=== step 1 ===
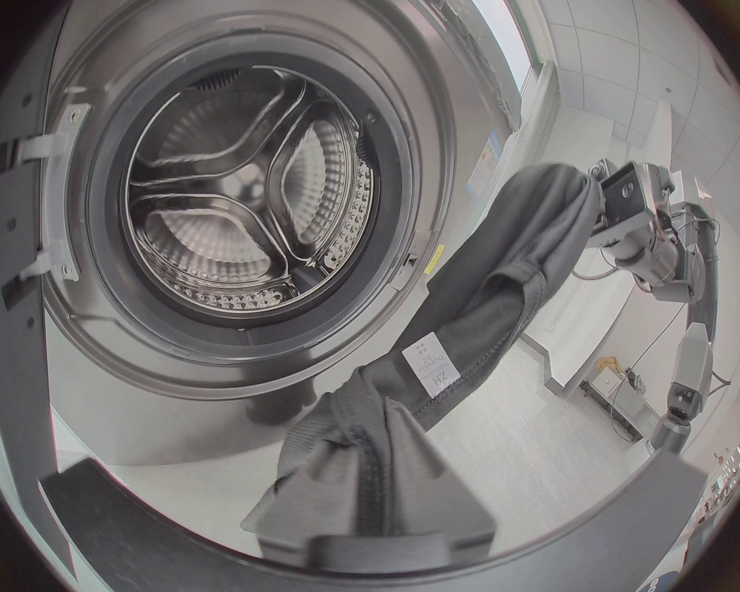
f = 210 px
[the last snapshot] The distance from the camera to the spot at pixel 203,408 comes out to 20.7 centimeters.
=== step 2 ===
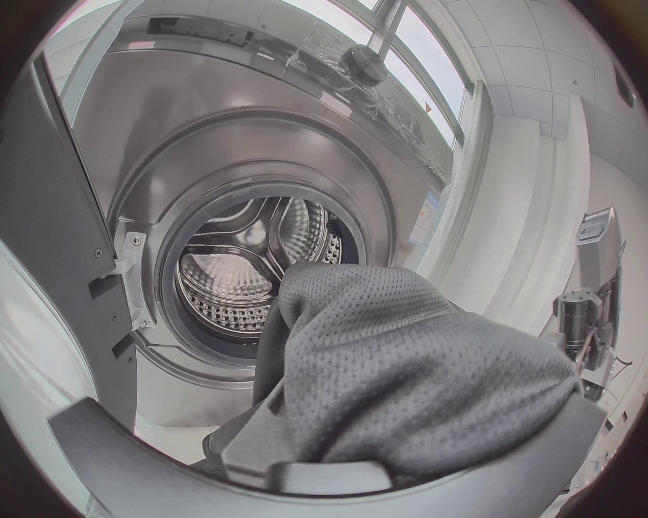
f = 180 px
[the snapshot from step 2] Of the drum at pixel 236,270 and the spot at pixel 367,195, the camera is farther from the drum at pixel 236,270.
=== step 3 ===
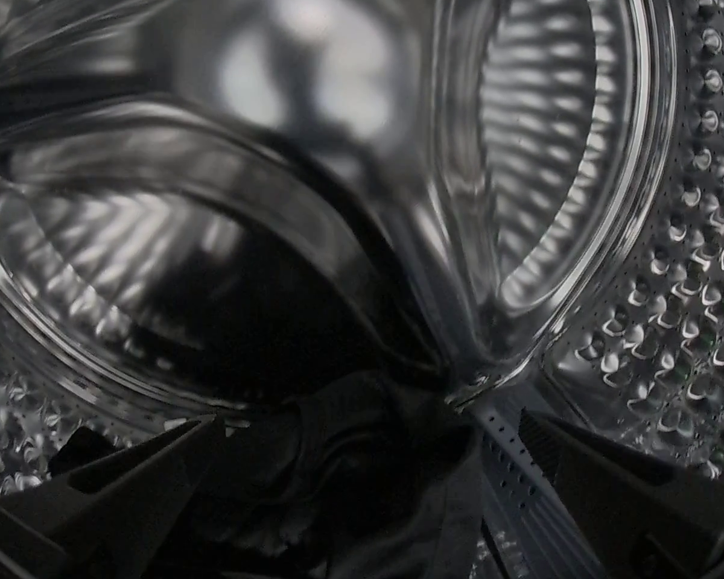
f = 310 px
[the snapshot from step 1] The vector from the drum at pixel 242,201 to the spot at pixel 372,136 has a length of 29.9 centimeters.
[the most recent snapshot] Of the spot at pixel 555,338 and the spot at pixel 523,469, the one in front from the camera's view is the spot at pixel 523,469.
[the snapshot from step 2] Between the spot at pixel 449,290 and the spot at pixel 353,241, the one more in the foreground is the spot at pixel 353,241.
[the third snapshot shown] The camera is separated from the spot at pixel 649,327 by 17.3 centimeters.
